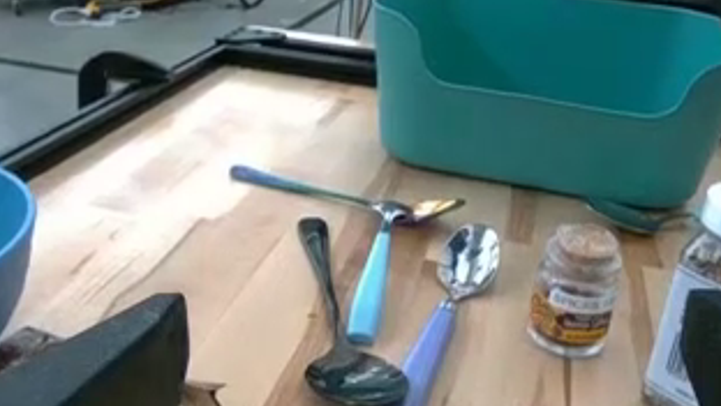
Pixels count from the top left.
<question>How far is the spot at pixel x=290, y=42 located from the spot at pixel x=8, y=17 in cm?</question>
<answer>Around 398.0cm.</answer>
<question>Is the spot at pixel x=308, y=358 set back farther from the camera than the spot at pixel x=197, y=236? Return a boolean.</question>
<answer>False</answer>
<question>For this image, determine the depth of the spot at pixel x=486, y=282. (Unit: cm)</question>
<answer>The depth is 42.4cm.</answer>
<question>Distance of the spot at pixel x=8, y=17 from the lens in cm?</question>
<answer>It's 421.4cm away.</answer>
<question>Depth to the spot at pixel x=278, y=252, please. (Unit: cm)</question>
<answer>The depth is 44.4cm.</answer>
